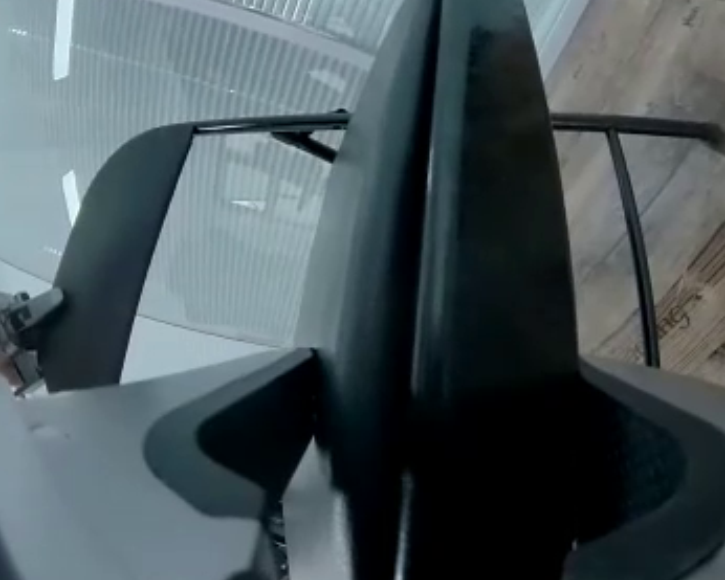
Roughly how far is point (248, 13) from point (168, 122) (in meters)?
0.340

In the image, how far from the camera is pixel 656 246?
0.300m

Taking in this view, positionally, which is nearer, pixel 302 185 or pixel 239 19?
pixel 239 19

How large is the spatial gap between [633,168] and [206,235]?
1.051 metres

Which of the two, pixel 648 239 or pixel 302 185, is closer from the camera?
pixel 648 239

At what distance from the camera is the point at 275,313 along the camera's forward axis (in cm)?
119.3

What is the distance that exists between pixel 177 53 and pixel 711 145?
38.99 inches

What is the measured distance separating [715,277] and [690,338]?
0.258ft

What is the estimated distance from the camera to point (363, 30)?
20.19 inches

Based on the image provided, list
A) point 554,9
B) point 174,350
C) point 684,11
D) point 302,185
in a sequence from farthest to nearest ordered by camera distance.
point 174,350, point 302,185, point 554,9, point 684,11

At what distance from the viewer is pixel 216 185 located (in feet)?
2.647

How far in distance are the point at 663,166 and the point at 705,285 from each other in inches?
6.97

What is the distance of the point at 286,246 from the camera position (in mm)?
953

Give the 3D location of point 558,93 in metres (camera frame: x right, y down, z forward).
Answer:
(0.403, -0.404, 0.489)

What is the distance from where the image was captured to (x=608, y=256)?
0.377m

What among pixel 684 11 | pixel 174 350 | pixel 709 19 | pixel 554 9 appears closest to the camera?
pixel 709 19

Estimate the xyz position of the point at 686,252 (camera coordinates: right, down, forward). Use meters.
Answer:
(0.385, -0.020, 0.259)

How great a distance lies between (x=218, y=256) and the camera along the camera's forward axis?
39.01 inches

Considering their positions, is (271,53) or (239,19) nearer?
(239,19)

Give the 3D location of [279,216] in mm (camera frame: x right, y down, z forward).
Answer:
(-233, -194, 876)

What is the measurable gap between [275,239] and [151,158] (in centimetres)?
52.1

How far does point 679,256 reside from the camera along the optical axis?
10.55 inches

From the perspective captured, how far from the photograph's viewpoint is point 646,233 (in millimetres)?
315
